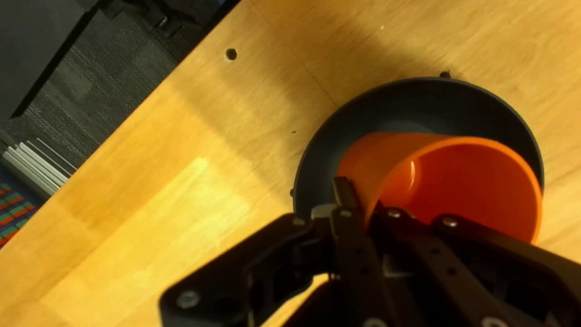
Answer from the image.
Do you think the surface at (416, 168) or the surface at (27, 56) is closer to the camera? surface at (416, 168)
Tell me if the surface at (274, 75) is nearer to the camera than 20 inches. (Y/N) Y
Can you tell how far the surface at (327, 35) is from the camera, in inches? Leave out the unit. 10.6
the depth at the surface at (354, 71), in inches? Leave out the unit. 10.9
